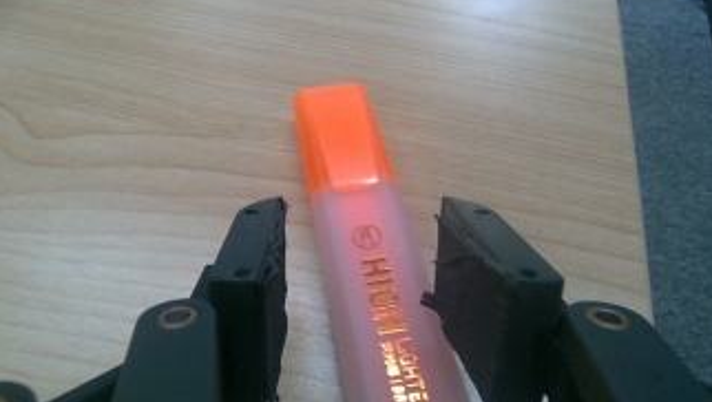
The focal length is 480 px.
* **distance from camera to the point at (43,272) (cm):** 12.5
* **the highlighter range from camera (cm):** 9.0
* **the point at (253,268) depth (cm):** 7.4
